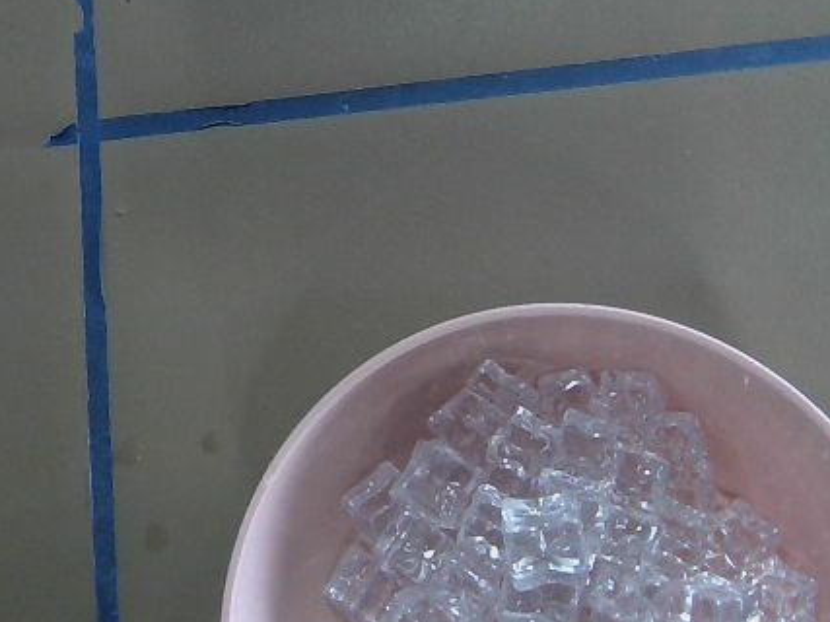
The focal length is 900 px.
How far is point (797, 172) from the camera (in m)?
0.358
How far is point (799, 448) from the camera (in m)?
0.271
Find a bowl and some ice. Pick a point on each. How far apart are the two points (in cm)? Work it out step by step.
Bowl: pixel (778, 455), depth ≈ 28.5 cm
Ice: pixel (438, 481), depth ≈ 32.1 cm
Offset across the image ≈ 10.6 cm
Depth offset = 32.1 - 28.5 = 3.6 cm
Distance = √(offset across the image² + depth offset²) = √(10.6² + 3.6²) = 11.2 cm
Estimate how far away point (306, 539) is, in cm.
31.6
